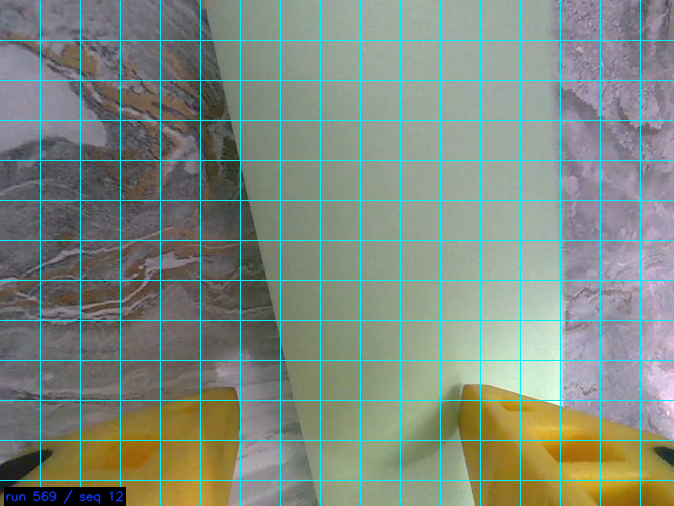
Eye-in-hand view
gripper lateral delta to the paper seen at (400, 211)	Right by 0.01 m.
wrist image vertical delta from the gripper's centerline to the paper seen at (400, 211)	Up by 0.04 m.
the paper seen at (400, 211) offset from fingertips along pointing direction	0.01 m.
